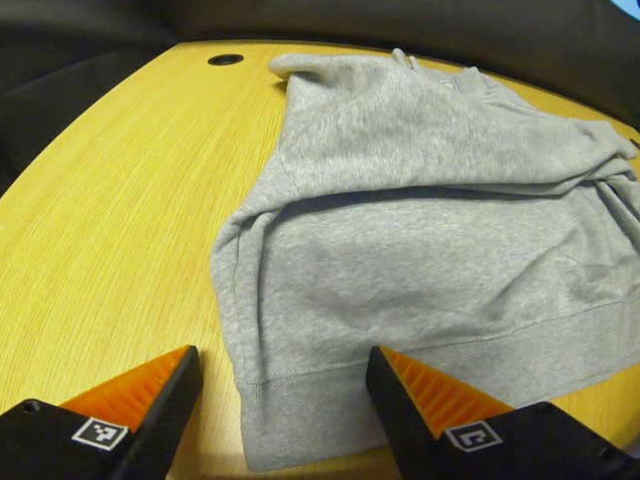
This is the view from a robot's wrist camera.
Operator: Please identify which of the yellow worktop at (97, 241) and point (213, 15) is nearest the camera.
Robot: The yellow worktop at (97, 241).
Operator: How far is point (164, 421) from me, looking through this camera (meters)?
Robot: 0.085 m.
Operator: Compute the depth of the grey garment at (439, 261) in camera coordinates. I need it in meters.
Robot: 0.181 m.
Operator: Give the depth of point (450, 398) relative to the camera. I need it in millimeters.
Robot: 97 mm.
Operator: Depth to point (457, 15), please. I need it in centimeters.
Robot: 37.7 cm.
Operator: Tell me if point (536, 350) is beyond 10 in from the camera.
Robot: No.
